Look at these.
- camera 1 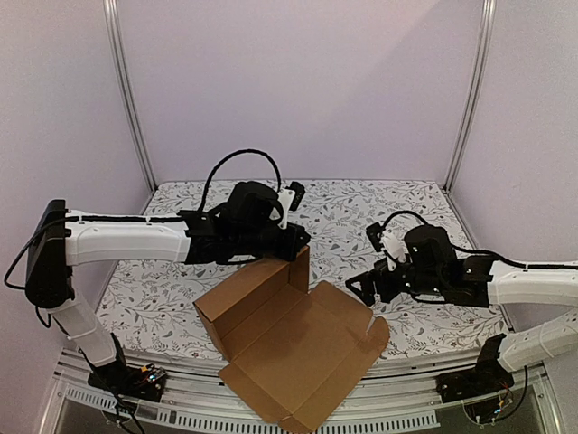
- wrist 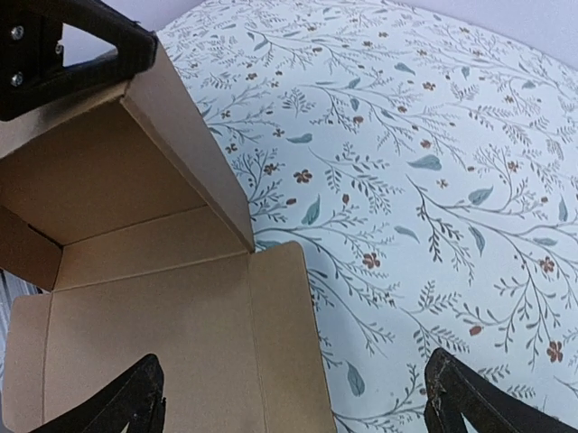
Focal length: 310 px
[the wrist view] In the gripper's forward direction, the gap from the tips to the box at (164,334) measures 111 mm.
